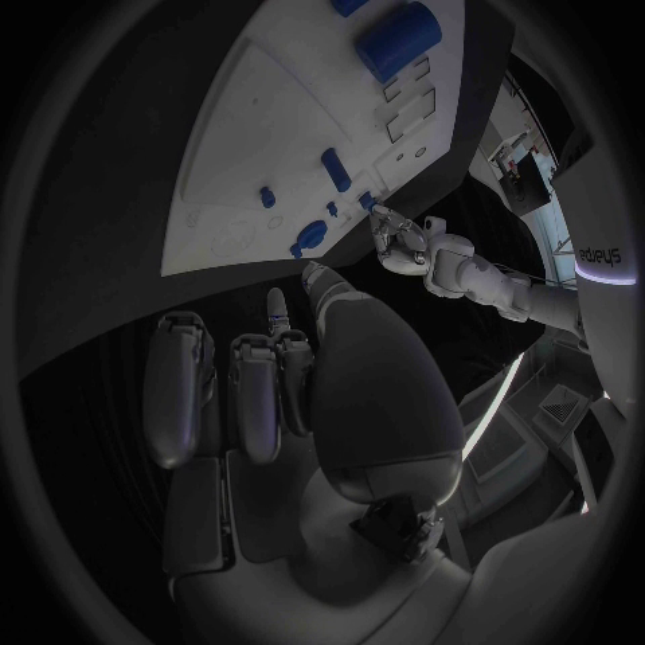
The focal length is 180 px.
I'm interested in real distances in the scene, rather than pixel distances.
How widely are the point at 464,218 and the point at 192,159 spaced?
1513mm

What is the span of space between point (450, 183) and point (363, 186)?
495 mm

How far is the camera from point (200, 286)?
260 mm

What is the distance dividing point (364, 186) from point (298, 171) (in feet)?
0.503

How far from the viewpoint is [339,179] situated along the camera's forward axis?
0.153m

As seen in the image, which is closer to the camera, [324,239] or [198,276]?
[198,276]

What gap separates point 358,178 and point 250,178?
0.566ft

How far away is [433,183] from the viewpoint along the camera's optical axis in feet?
1.329

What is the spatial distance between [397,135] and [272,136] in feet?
0.486

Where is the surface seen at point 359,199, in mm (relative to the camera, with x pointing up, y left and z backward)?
(175, -74, -289)

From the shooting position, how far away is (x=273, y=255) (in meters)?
0.321

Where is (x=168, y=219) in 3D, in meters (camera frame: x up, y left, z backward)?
(0.077, 0.140, -0.124)

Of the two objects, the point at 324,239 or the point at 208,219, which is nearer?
the point at 208,219

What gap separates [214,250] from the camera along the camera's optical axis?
0.664ft

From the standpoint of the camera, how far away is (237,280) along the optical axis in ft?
1.063

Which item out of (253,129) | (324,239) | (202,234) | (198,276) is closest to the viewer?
(253,129)

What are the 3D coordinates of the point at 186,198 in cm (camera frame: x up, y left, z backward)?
(7.7, 10.2, -10.5)

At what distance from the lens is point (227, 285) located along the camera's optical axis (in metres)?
0.316

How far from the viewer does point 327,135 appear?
13.2 centimetres

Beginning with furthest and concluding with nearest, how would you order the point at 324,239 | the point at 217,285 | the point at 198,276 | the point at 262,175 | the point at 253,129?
the point at 324,239
the point at 217,285
the point at 198,276
the point at 262,175
the point at 253,129

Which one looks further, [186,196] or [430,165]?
[430,165]

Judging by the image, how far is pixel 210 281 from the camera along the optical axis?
10.51 inches

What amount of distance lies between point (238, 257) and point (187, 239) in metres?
0.098
